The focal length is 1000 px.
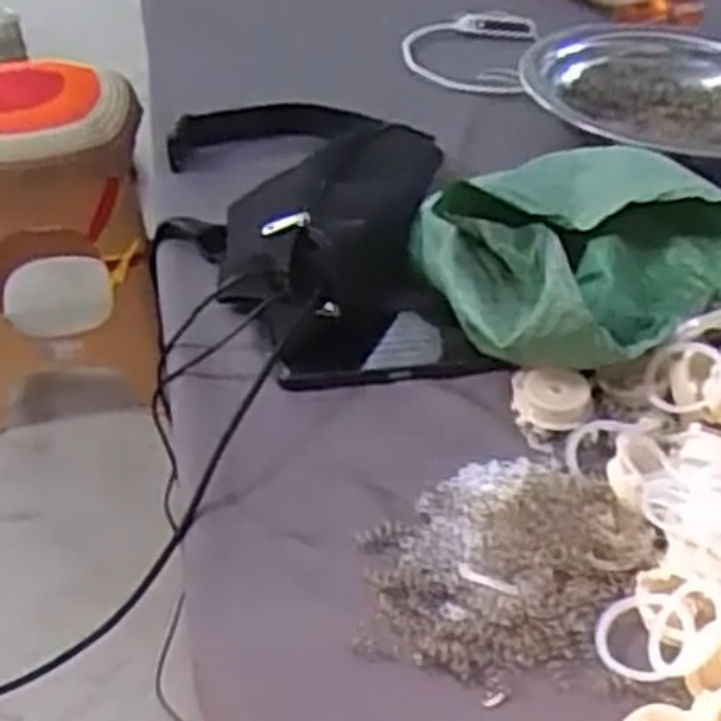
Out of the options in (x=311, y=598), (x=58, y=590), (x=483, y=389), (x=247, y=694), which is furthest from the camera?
(x=58, y=590)

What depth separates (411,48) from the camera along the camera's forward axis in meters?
1.263

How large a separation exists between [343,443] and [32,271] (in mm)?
1543

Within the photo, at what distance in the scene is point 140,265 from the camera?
5.316 ft

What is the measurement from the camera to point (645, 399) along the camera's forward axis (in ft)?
2.278

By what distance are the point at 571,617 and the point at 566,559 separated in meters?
0.036

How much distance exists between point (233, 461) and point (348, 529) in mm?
94

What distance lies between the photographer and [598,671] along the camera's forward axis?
1.687ft

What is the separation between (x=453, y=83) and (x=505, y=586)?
756 mm

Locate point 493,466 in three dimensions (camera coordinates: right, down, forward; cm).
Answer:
(8.8, 7.1, 65.5)

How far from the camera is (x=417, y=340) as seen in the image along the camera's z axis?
30.47 inches

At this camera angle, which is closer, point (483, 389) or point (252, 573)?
point (252, 573)

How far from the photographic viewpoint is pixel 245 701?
19.97 inches

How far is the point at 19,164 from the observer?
4.777ft

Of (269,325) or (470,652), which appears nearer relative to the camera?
(470,652)

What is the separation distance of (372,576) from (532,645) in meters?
0.103

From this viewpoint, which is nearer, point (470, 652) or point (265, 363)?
point (470, 652)

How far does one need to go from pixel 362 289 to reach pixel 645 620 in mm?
368

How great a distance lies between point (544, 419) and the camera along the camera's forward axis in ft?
2.243

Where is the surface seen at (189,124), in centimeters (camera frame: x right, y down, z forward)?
(-17.0, -23.4, 102.7)

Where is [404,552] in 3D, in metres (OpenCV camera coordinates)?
(0.026, 0.116, 0.590)

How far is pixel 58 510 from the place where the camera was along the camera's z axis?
1546mm

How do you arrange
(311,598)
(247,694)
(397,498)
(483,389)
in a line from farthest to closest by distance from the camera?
(483,389)
(397,498)
(311,598)
(247,694)
